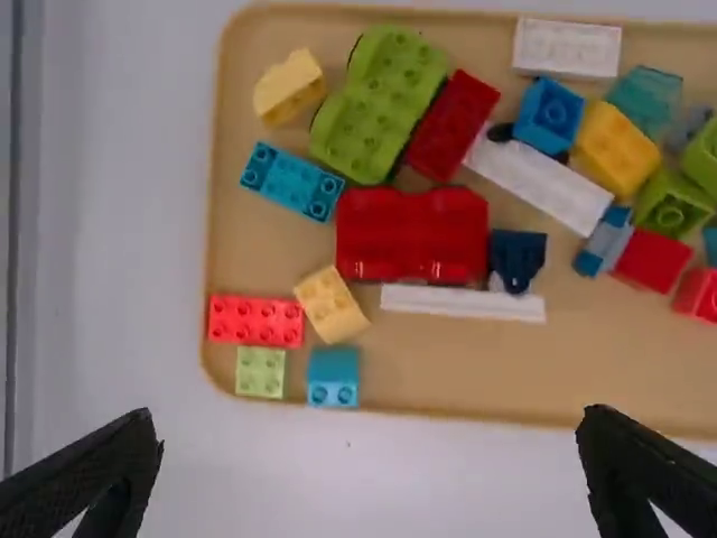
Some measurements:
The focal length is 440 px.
Operator: If the photo were cut vertically halfway between the studded red block @ 255,321 and the deep yellow block @ 616,148, would the deep yellow block @ 616,148 be on the left or right piece?
Robot: right
Operator: If this photo were printed on clear film and viewed from the back, would the blue block @ 549,114 be on the left or right of the pale yellow block @ 288,86?
Robot: left
Operator: Once the picture is given a quarter turn to the right, is the blue block @ 549,114 positioned higher or lower than the studded red block @ 255,321?
Robot: lower
Operator: If the gripper's shell got scuffed by the pale yellow block @ 288,86, which side, right or left in the camera's view, would the scuff least likely be on?
Robot: right
Operator: Is less or more of the deep yellow block @ 616,148 found on the photo's left half than on its right half?
Robot: less
